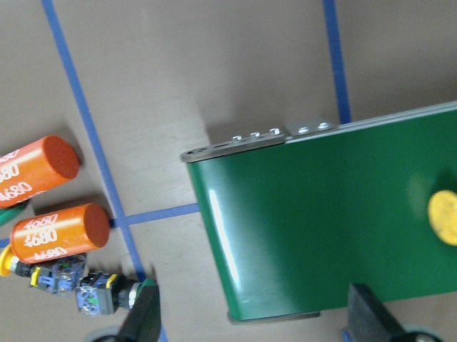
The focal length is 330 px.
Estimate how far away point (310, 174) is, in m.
0.248
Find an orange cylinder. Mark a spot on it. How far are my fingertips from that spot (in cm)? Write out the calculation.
Where the fingertips would meet: at (255, 290), depth ≈ 16.0 cm
Orange cylinder: at (46, 163), depth ≈ 29.0 cm
Forward = object depth - fingertip depth = 29.0 - 16.0 = 13.0 cm
Right of the fingertips ≈ -17.4 cm
Down from the fingertips ≈ -6.5 cm
Distance = √(forward² + right² + down²) = √(13.0² + (-17.4)² + (-6.5)²) = 22.7 cm
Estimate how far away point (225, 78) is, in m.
0.301
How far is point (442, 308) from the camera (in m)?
0.352
